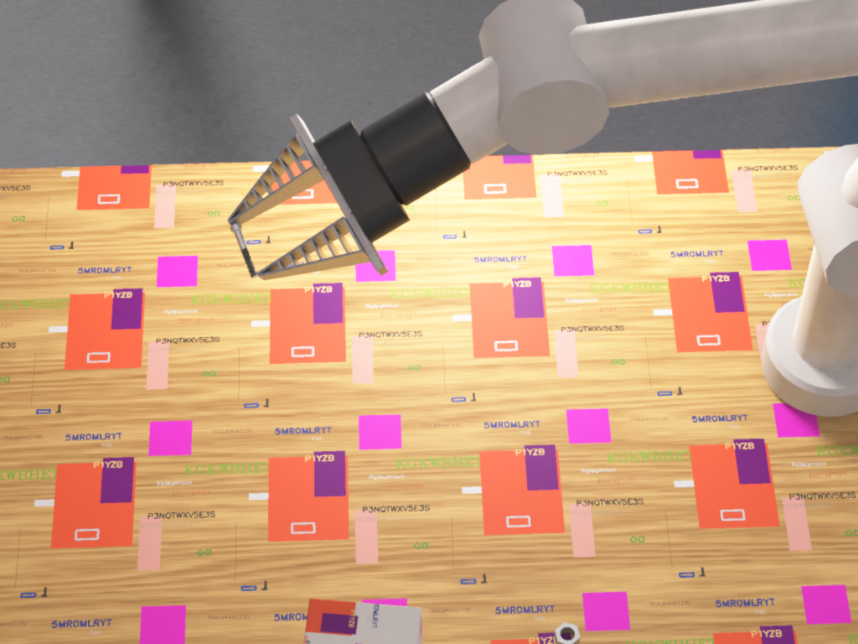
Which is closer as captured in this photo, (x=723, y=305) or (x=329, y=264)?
(x=329, y=264)

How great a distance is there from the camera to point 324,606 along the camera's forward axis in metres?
1.28

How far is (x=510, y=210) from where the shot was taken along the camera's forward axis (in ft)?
5.72

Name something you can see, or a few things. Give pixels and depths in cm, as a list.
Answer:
- nut (567, 630): 151.6 cm

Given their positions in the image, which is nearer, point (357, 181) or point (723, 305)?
point (357, 181)

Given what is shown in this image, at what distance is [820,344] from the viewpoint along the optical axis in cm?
158.7

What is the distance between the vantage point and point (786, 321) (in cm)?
163.6

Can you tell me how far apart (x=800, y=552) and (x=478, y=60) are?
5.281ft

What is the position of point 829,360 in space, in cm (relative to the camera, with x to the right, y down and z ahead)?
(29.6, 2.9, 159.9)

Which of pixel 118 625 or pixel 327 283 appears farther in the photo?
pixel 327 283

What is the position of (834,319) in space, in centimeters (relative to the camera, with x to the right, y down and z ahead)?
(29.3, -0.2, 155.9)

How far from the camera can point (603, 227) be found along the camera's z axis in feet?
5.69

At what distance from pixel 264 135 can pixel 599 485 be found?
1483mm

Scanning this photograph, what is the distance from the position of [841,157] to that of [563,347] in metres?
0.28

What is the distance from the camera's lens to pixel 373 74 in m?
3.05

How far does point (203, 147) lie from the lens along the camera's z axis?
296.8cm

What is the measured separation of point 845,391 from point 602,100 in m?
0.35

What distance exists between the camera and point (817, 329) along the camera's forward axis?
157.8 cm
